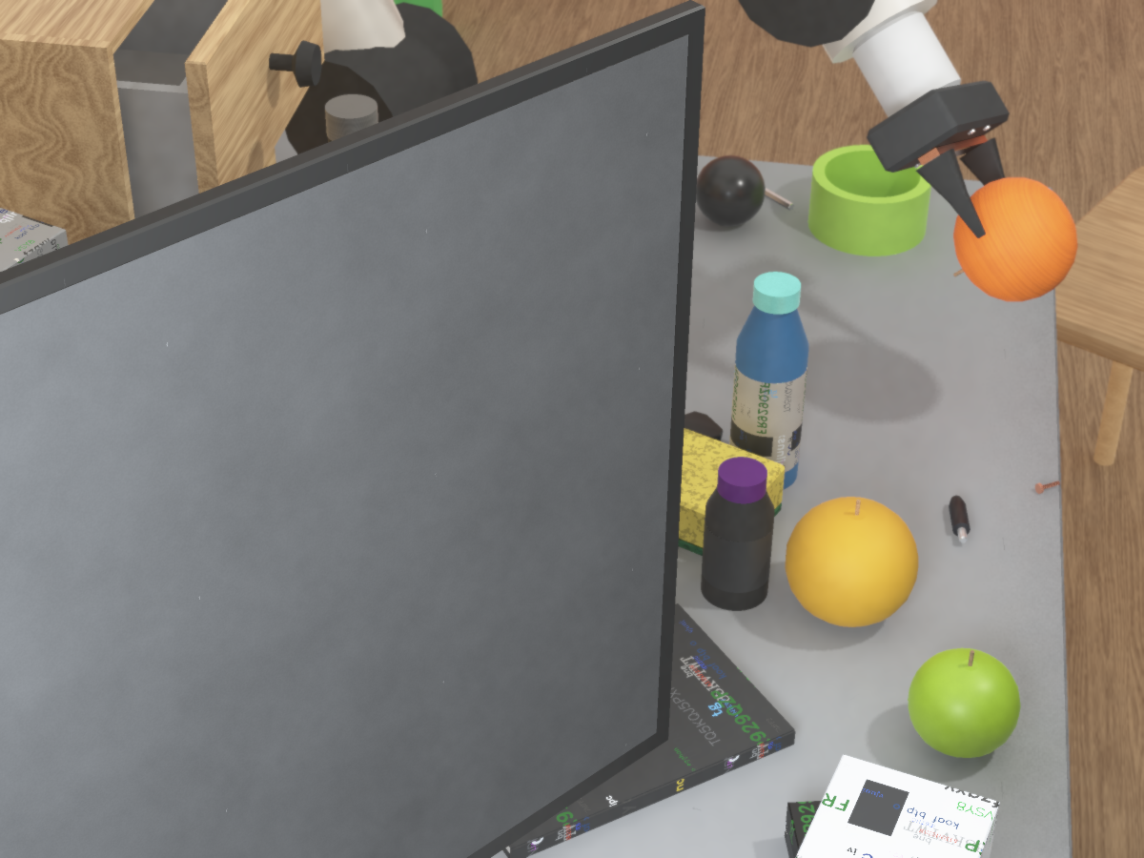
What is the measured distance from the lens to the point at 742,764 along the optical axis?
46.71 inches

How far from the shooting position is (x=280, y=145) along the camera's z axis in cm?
177.8

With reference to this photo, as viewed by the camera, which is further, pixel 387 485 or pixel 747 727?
pixel 747 727

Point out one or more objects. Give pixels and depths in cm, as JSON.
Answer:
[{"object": "bottle", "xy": [771, 375], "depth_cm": 133.7}]

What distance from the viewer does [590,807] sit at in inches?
45.09

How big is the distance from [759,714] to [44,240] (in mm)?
482

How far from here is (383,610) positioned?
0.802 m

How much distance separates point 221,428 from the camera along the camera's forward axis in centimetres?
69.9

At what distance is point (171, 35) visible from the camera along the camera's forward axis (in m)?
1.355

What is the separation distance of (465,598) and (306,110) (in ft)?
2.550

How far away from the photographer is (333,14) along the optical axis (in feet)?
4.939

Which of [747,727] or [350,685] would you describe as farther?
[747,727]

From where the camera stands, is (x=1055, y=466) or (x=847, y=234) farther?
(x=847, y=234)

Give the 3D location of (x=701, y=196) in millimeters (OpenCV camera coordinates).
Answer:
(103, -185, 1651)

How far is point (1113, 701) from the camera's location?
249.5 centimetres

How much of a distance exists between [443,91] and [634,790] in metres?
0.614

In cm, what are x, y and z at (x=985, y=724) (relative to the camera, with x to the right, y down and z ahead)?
(23.1, 16.5, 116.0)

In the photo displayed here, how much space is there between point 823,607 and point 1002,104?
15.32 inches
